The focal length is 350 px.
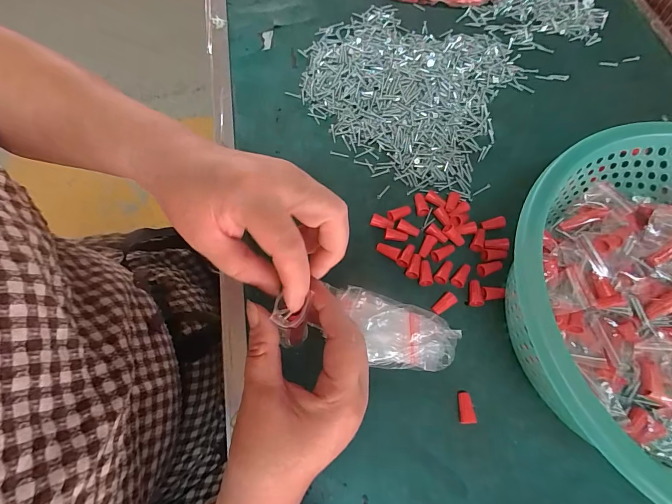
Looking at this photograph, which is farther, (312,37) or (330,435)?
(312,37)

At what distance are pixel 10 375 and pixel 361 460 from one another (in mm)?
228

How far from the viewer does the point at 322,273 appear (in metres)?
0.223

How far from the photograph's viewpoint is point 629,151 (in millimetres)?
285

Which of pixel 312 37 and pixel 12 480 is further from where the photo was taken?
pixel 312 37

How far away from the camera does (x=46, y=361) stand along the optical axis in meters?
0.179

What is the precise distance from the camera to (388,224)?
0.345 meters

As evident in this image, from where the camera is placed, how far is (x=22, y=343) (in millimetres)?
171

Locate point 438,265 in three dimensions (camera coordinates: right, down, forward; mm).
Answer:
(96, 12, 332)

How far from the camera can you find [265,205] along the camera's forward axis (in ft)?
0.623

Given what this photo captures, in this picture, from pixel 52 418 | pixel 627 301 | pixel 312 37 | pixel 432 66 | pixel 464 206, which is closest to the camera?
pixel 52 418

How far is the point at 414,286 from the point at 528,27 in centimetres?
41.2

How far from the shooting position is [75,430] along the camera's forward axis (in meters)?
0.181

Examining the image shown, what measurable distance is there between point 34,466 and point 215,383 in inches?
8.20

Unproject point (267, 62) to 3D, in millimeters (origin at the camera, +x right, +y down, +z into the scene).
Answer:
(-84, -235, 438)

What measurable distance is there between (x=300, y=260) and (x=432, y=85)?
11.72 inches

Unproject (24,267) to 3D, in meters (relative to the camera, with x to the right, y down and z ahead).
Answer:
(-0.159, 0.008, 0.181)

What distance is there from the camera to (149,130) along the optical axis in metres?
0.229

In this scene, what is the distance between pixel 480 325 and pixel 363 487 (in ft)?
0.541

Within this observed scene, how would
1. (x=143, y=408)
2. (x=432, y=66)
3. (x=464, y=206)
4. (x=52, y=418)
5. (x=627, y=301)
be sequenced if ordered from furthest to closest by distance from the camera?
(x=432, y=66) → (x=464, y=206) → (x=627, y=301) → (x=143, y=408) → (x=52, y=418)

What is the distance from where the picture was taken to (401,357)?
11.43 inches

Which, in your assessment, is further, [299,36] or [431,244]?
[299,36]

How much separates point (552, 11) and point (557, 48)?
62 mm
